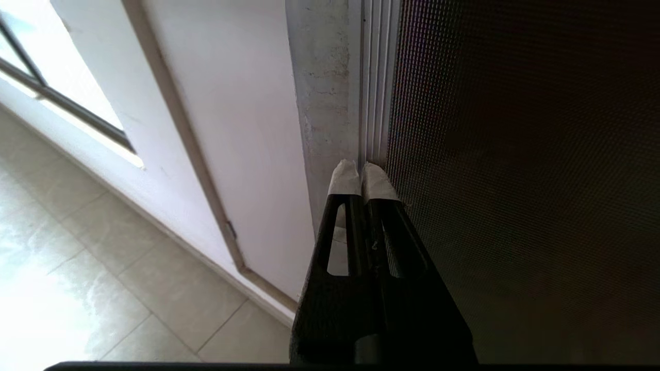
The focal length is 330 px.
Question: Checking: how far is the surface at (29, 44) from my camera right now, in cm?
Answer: The camera sees the surface at (29, 44) at a depth of 150.0cm.

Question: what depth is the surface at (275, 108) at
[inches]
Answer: The surface at (275, 108) has a depth from the camera of 24.5in.

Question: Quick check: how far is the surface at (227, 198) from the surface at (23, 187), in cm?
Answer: A straight line from the surface at (227, 198) to the surface at (23, 187) would be 189.3cm long.

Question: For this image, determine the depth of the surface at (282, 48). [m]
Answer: Measured from the camera, the surface at (282, 48) is 0.517m away.

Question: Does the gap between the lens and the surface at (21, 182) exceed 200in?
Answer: nope

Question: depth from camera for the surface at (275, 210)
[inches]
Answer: Seen from the camera, the surface at (275, 210) lies at a depth of 34.9in.

